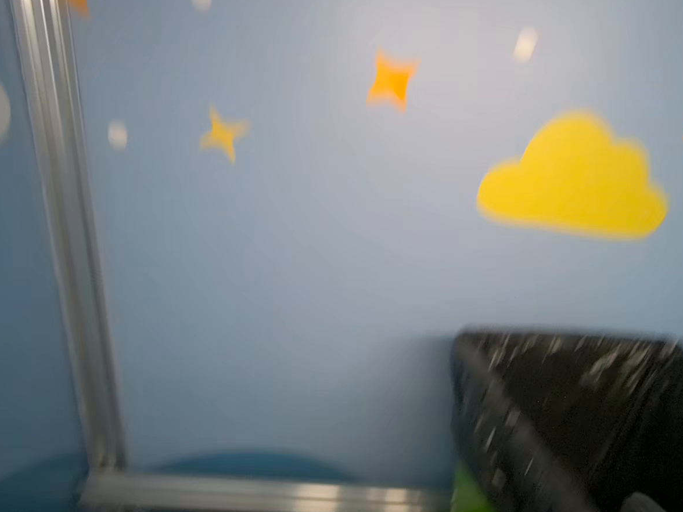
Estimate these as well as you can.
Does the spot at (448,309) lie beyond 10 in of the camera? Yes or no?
Yes.

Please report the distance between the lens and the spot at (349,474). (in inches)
Somewhere near 22.7 in.

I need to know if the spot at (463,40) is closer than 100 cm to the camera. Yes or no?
Yes.

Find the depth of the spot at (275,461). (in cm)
58.1 cm, roughly.

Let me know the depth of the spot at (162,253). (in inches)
20.1 in or so.

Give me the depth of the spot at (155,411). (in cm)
56.9 cm from the camera.

